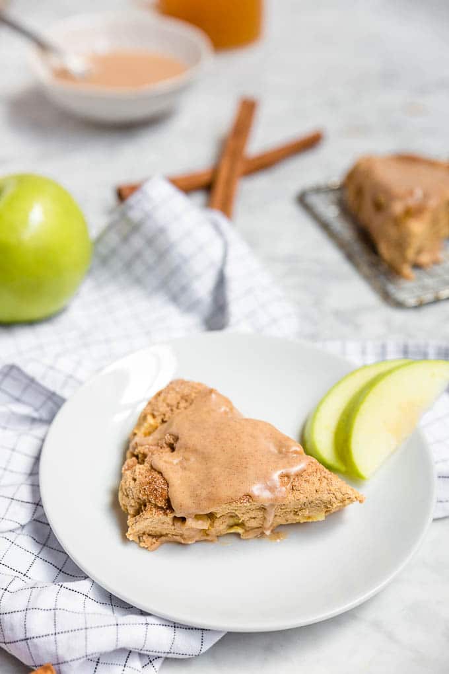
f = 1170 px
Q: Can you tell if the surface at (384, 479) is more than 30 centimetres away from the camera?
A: yes
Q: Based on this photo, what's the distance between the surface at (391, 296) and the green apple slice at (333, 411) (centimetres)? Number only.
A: 15.2
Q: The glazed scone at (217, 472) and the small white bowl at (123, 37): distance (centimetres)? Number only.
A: 49.3
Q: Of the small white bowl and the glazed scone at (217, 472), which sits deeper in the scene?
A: small white bowl
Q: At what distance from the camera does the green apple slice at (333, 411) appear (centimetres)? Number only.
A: 52.8
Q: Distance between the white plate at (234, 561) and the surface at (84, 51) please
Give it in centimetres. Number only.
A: 50.1
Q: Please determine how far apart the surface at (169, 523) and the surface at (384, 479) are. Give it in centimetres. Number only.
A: 9.7
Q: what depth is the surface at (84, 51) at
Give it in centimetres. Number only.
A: 86.5
